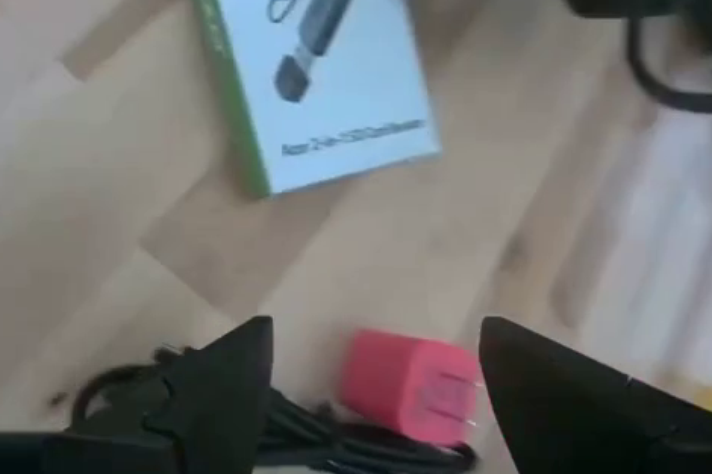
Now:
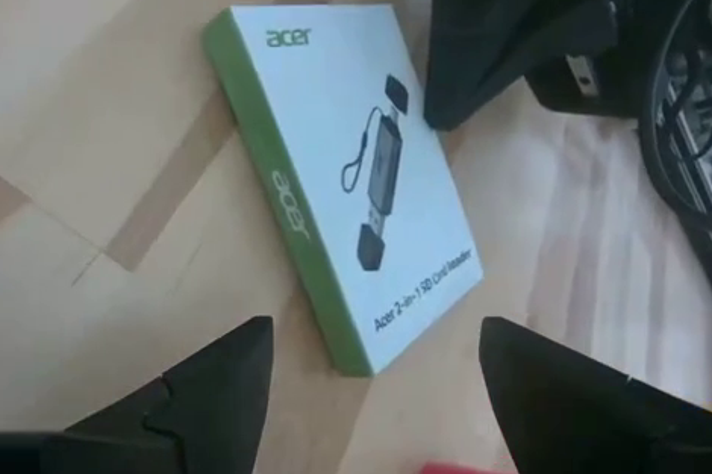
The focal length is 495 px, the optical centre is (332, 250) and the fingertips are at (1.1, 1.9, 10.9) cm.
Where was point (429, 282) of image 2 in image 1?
[361, 133]
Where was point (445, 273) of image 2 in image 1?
[385, 132]
